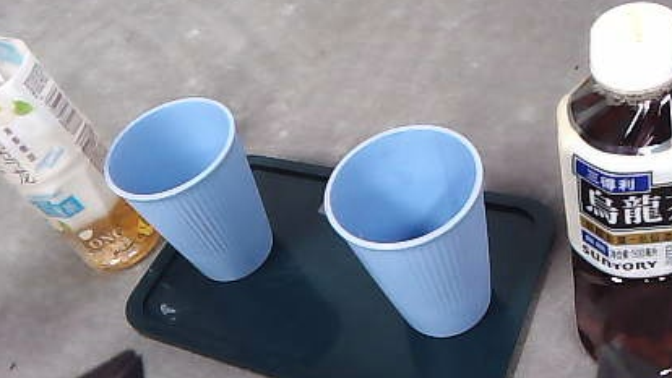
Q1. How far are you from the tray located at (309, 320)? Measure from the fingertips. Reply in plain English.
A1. approx 34.1 cm

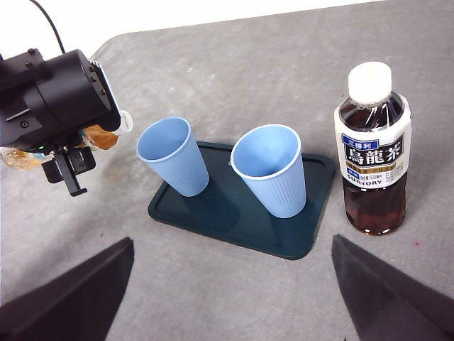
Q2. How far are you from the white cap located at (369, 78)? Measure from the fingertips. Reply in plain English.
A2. approx 18.4 cm

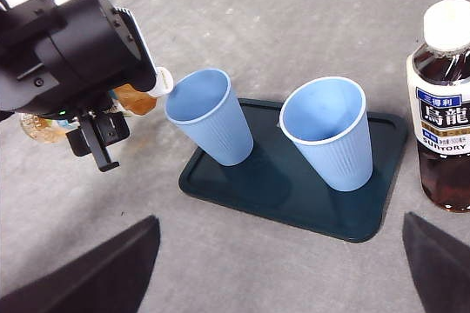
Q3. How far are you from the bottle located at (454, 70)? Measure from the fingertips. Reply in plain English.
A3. approx 18.1 cm

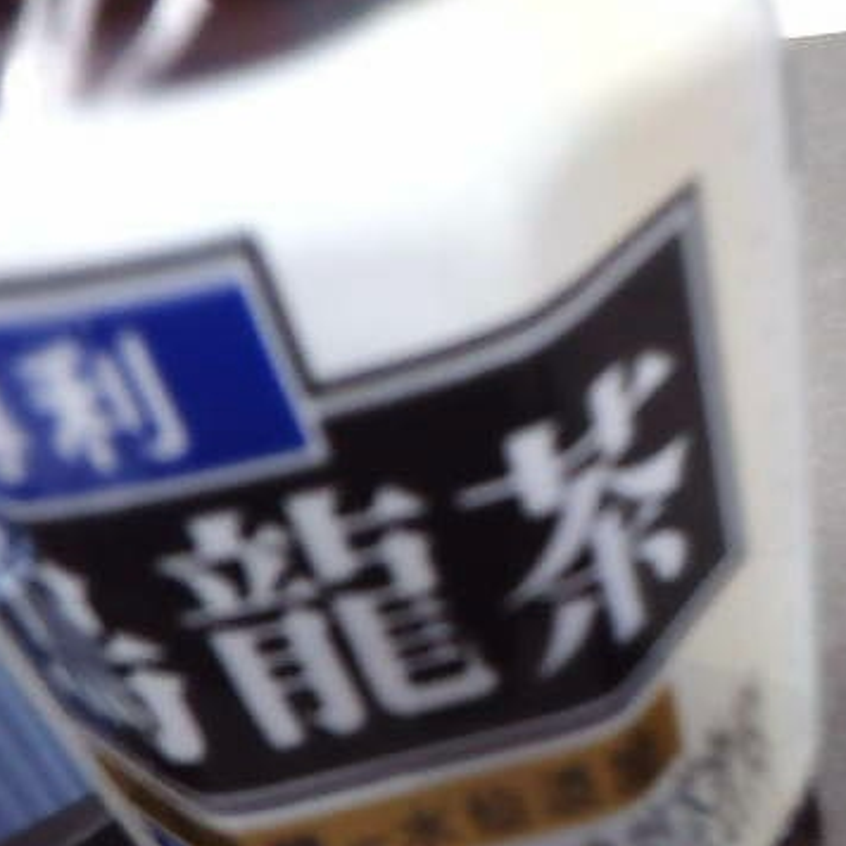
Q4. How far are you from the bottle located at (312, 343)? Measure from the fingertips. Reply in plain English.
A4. approx 8.4 cm

